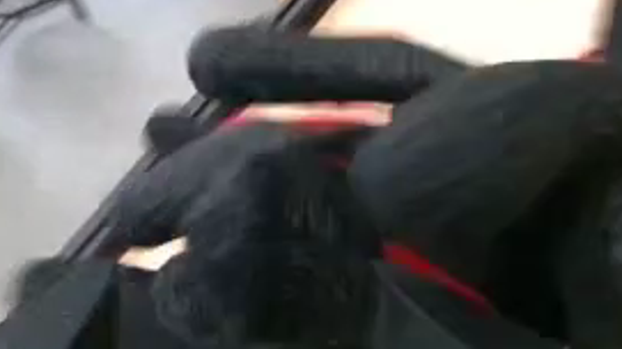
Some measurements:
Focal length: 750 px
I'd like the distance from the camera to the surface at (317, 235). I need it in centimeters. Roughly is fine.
12 centimeters
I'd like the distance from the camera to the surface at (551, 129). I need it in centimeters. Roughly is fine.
12 centimeters
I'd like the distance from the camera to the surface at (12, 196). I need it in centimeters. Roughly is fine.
195 centimeters
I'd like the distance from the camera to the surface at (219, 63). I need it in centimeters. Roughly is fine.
15 centimeters
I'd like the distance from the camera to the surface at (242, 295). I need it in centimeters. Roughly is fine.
12 centimeters
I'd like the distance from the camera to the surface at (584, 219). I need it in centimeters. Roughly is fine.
13 centimeters
